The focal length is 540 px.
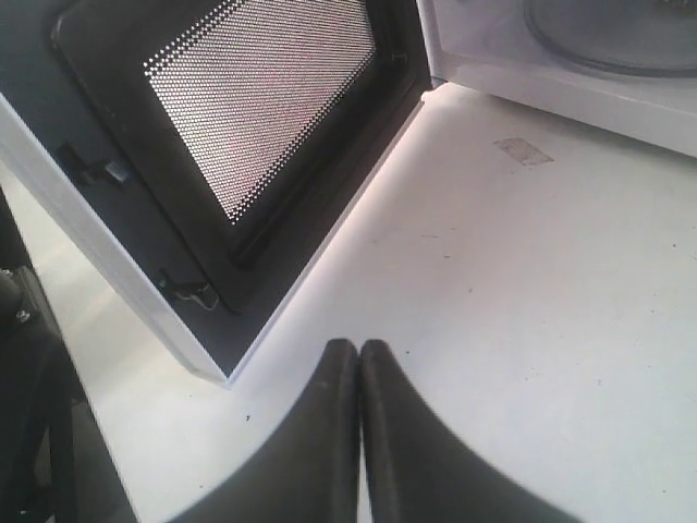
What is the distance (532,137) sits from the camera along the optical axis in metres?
0.448

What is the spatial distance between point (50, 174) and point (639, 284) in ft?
1.044

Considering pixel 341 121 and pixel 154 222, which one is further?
pixel 341 121

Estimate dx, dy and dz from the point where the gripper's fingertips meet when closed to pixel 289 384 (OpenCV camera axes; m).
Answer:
(-0.038, 0.057, 0.216)

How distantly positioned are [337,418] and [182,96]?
23.1 cm

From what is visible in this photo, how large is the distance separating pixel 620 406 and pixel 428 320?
0.115 m

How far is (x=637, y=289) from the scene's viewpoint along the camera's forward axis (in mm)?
321

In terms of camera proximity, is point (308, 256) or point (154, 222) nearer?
point (154, 222)

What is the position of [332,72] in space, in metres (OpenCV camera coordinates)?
(-0.011, -0.122, 0.397)

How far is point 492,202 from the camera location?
0.407 meters

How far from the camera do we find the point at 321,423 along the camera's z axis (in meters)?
0.081

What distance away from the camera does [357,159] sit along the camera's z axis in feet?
1.390

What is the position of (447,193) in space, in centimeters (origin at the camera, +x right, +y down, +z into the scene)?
(8.0, -3.6, 42.7)

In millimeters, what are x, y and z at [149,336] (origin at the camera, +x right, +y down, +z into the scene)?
(-145, 72, 397)

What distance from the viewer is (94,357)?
0.396 metres

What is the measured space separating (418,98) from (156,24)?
0.291m

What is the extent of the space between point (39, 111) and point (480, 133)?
353 millimetres

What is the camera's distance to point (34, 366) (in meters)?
0.395

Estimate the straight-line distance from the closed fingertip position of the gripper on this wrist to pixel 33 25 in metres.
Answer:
0.184

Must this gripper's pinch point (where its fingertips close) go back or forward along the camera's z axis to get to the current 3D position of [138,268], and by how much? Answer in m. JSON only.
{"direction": "forward", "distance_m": 0.146}

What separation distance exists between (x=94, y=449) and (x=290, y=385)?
0.135 m

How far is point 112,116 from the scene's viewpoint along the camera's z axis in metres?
0.238

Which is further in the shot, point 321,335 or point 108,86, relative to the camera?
point 321,335

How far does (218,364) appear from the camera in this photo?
1.067 feet

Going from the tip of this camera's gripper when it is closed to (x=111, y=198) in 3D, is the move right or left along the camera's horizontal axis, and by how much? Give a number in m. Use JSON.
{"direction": "left", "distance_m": 0.108}
